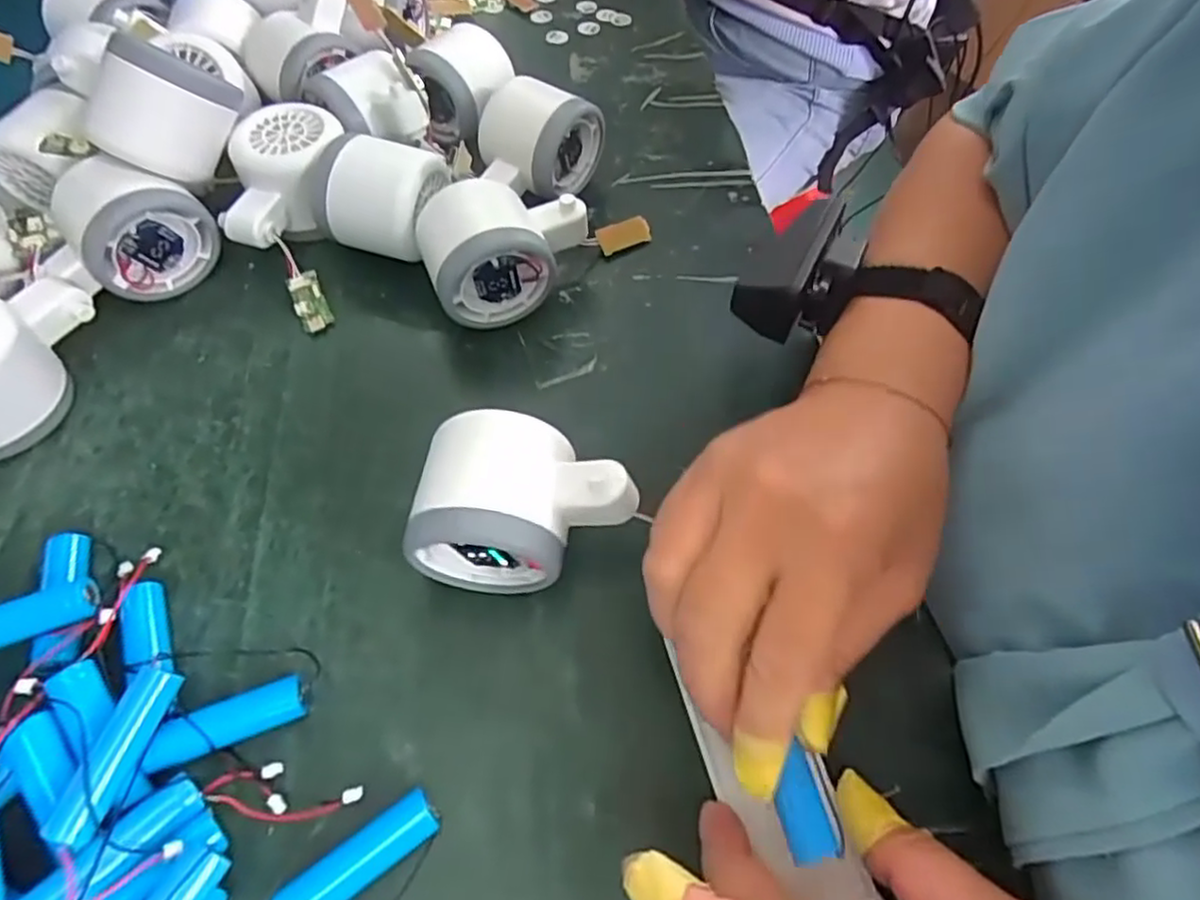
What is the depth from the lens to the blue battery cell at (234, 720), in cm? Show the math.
Opposite edges: (144, 756), (303, 694)
True span across the line of sight ≈ 5.9 cm
Span in pixels = √((303 − 144)² + (756 − 694)²) = 171 px
Focal length ≈ 680 px
Depth = focal length × true span ÷ span in pixels = 680 × 5.9 ÷ 171 = 23.5 cm
